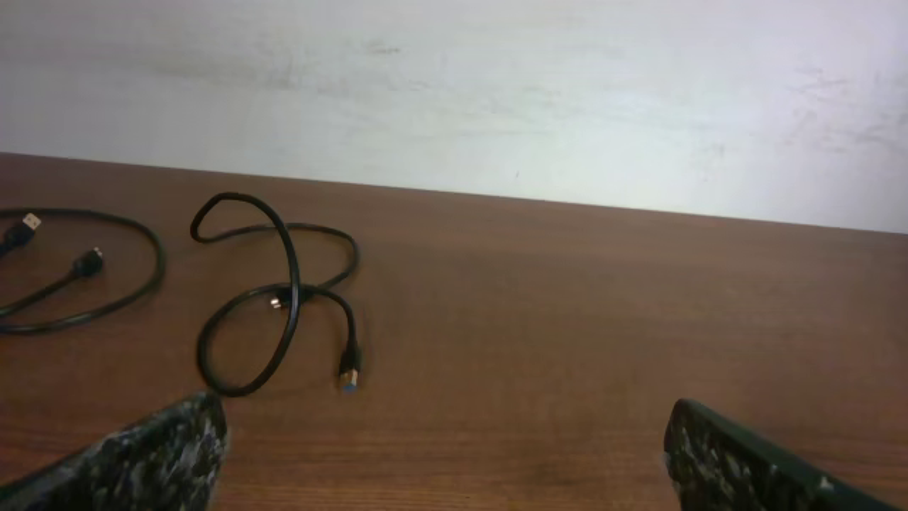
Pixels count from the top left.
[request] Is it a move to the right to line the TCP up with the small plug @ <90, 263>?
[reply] No.
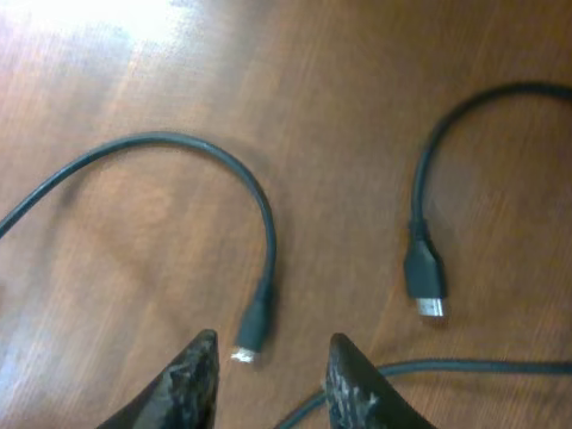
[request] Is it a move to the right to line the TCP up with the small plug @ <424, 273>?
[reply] Yes.
